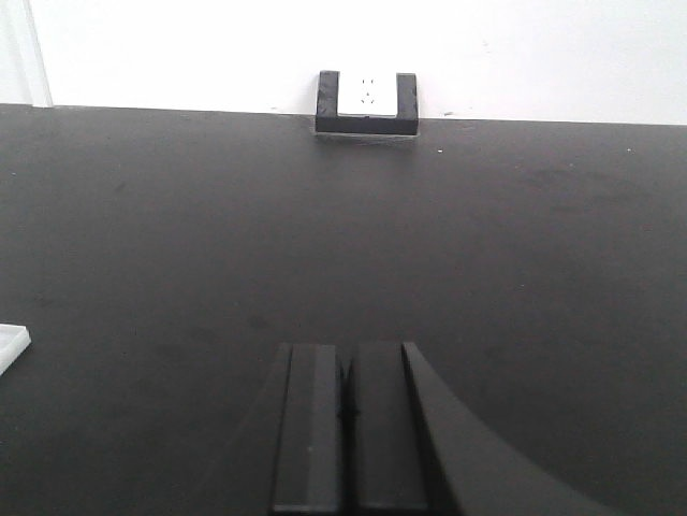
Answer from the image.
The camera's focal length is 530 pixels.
The black box near (367, 126) vs point (6, 256): is the first one nearer the camera? Reply YES or NO.
NO.
Compute the depth of point (436, 461) in camera coordinates.
Approximately 7.5 cm.
Find the distance between point (366, 362) and the camera.
It's roughly 10.6 cm from the lens.
How much more distant than point (369, 288) is point (521, 197)?
About 16.4 cm.
What's the depth to point (348, 213)?
Around 54.0 cm.
distance camera point (29, 432)
Maybe 29.0 cm.
Measure how far the black box near (367, 126) and point (348, 213) are from each other.
Straight line: 26.0 cm.
Measure how far point (6, 256) and point (369, 288) are from each other.
They're about 30.7 cm apart.
